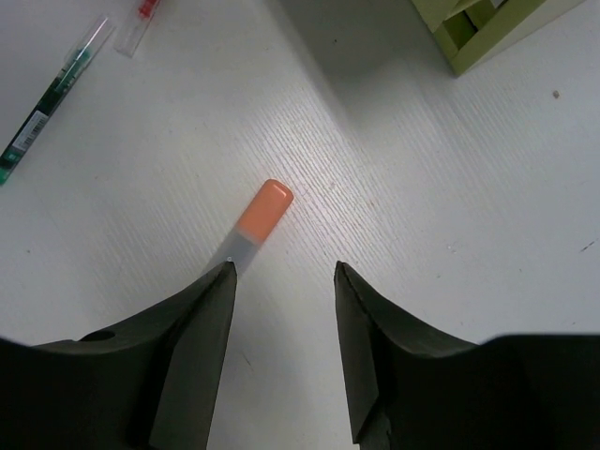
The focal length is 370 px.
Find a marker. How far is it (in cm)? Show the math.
Position in the image: (274, 199)
Endpoints: (236, 223), (263, 242)
Apparent span = √((263 − 236)² + (242 − 223)²) = 33 px
Physical span ≈ 2.4 cm
Distance = focal length × physical span ÷ apparent span = 370 × 2.4 ÷ 33 = 26.9 cm
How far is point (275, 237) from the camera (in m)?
0.273
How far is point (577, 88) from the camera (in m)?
0.301
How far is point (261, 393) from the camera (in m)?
0.268
